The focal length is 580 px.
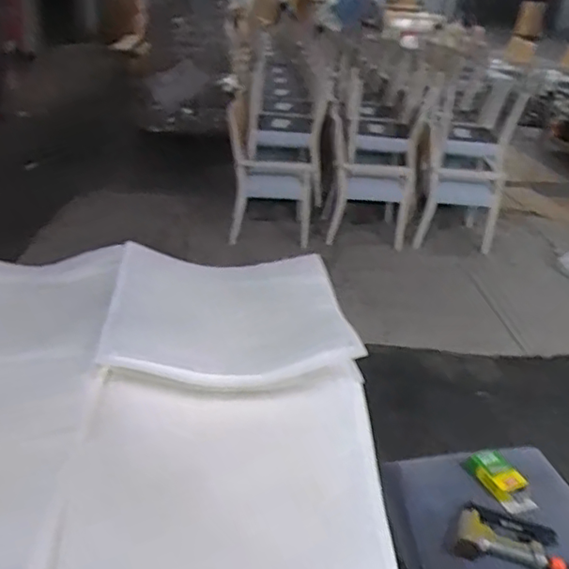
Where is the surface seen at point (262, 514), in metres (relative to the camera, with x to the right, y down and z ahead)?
(-0.040, 0.419, 1.055)

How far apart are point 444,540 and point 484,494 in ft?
0.575

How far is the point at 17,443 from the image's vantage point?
1094mm

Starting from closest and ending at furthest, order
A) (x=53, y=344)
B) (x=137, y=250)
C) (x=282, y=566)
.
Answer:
(x=282, y=566)
(x=53, y=344)
(x=137, y=250)

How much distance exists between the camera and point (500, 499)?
1294 mm

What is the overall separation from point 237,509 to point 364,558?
0.241 m

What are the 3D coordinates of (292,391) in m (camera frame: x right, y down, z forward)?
(0.018, 0.238, 1.293)

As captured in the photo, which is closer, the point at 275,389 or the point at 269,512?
the point at 269,512

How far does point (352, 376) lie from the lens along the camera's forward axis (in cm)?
130.6

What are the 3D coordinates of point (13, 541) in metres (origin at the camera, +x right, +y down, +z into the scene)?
(-0.448, 0.425, 0.956)

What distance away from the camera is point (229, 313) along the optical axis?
147.1 centimetres

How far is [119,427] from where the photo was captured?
1143 millimetres

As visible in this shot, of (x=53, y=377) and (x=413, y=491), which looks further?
(x=413, y=491)

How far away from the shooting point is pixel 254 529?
3.376 feet

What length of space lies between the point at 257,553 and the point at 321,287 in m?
0.749

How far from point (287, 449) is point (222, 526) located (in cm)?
20.9

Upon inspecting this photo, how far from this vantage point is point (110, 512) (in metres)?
1.021

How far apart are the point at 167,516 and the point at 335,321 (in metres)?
0.593

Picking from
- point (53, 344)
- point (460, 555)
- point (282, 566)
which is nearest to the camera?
point (282, 566)

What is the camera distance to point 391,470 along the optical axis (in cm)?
138.4

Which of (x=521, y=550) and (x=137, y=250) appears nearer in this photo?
(x=521, y=550)

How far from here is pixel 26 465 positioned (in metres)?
1.061

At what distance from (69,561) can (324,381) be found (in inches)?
24.15
